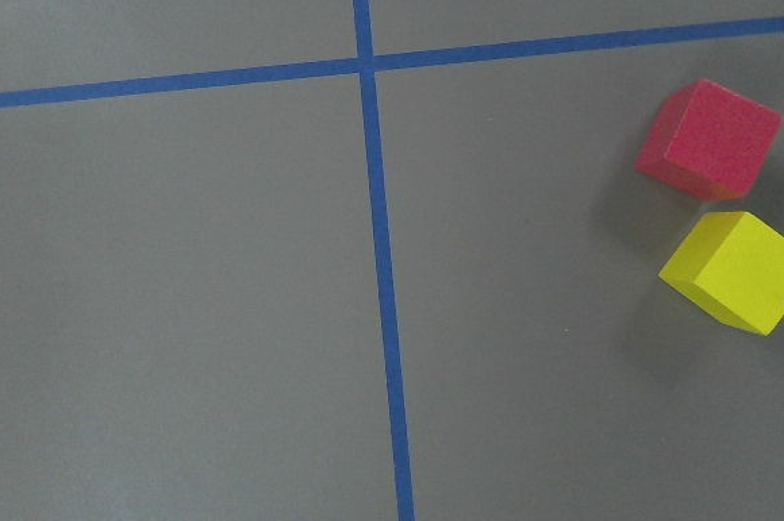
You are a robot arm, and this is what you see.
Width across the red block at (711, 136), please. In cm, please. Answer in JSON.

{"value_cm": 6.4}

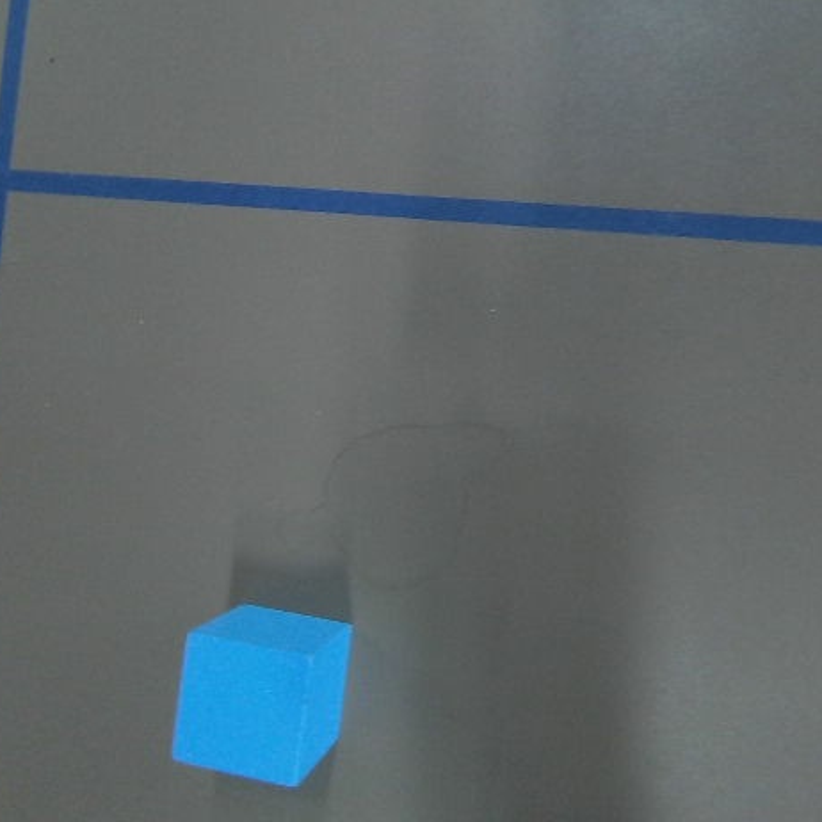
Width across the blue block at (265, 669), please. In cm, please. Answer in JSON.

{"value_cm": 6.7}

